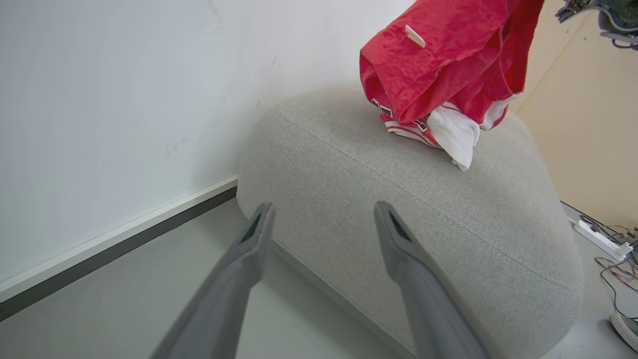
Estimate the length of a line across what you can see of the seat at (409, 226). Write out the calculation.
Physical size ≈ 55.4 cm
Endpoints: (236, 194), (578, 257)
Size in pixels = √((578 - 236)² + (257 - 194)²) = 348 px
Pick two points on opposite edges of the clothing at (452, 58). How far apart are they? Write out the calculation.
Physical size ≈ 20.3 cm
Endpoints: (388, 25), (521, 94)
Size in pixels = √((521 - 388)² + (94 - 25)²) = 150 px
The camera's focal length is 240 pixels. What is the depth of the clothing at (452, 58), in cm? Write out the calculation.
Distance = focal length × physical size / size in pixels = 240 × 20.3 / 150 = 32.5 cm
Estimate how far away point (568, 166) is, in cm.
130.0
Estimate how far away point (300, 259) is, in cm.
45.0
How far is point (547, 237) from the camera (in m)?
0.309
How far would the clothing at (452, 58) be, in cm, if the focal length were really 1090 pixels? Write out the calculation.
Distance = focal length × physical size / size in pixels = 1090 × 20.3 / 150 = 147.5 cm
